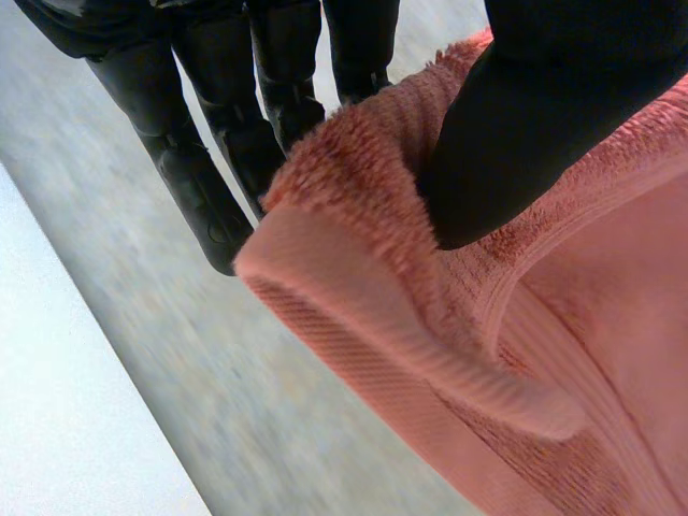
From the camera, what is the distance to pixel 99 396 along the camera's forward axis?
22.10 inches

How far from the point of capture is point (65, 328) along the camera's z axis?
1.984 feet

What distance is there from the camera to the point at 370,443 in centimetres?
50.9

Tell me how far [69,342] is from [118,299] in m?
0.09

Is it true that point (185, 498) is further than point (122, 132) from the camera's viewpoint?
No

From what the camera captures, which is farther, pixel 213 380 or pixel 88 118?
pixel 88 118

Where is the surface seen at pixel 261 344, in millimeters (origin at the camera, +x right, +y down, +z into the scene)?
(-111, 111, 565)

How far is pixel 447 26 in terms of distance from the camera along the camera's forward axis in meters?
0.63

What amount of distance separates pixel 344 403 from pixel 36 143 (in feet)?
2.25

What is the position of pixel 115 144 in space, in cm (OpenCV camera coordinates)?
(-37.9, -19.4, 69.2)

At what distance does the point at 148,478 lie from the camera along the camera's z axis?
1.721 feet

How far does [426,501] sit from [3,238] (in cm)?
70.2

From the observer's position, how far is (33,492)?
0.46 meters

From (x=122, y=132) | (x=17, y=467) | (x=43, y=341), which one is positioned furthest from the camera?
(x=122, y=132)

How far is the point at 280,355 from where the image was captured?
556mm

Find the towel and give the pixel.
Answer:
[453,355]

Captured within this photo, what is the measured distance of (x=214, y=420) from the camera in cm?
55.5
